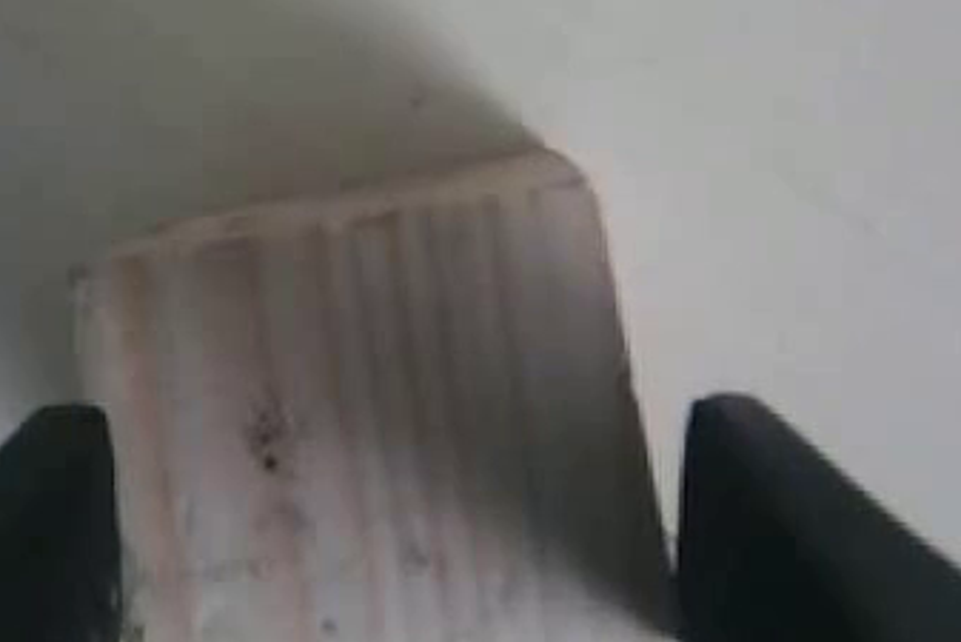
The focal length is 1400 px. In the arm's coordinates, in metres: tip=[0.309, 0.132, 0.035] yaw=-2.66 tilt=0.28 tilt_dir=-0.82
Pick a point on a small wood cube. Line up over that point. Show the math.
Small wood cube: pixel (369, 489)
Going straight down, the gripper lands at: (403, 484)
Error right in the image ~ -0.003 m
Error up in the image ~ -0.001 m
Image right, in the arm's axes = (cos(yaw), sin(yaw)) = (cos(-2.66), sin(-2.66)) = (-0.886, -0.463)
Image up, in the arm's axes = (-sin(yaw), cos(yaw)) = (0.463, -0.886)
Move = error right * image right + error up * image up = -0.003 * (-0.886, -0.463) + (-0.001) * (0.463, -0.886) = (0.002, 0.002) m
Goal = tip + move = (0.309, 0.132) + (0.002, 0.002) = (0.311, 0.134) m
Distance to move = sqrt(0.002**2 + 0.002**2) = 0.003 m
Already lined up (within 0.02 m)? 0.003 < 0.02, so yes
